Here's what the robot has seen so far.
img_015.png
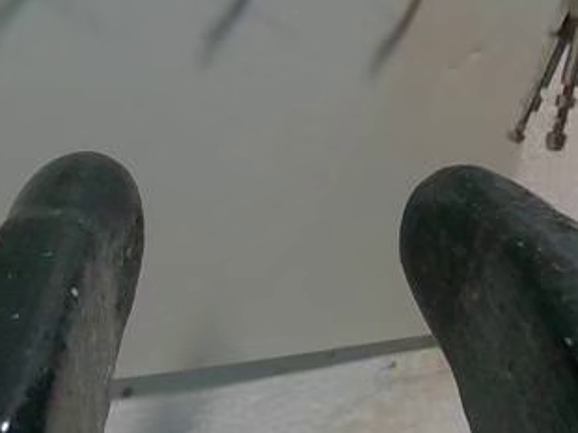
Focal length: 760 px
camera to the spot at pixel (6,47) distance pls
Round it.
19 centimeters
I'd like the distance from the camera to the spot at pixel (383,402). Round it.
33 centimeters
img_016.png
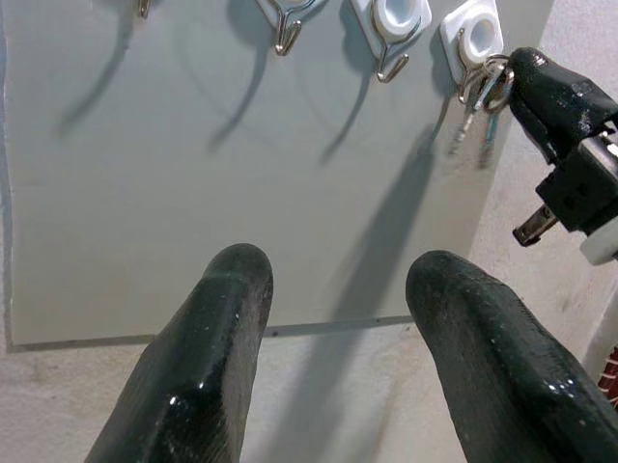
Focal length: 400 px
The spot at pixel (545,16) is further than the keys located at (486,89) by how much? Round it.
4 centimeters
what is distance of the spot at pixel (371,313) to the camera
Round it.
29 centimeters
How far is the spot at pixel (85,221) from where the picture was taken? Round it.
18 centimeters
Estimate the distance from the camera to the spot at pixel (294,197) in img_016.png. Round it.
23 centimeters
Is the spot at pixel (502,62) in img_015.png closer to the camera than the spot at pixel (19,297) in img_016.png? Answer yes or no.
No
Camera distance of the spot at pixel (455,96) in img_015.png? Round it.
27 centimeters
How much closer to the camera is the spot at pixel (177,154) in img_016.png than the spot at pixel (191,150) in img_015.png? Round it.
4 centimeters
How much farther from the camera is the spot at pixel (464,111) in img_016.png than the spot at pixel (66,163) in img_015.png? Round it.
16 centimeters
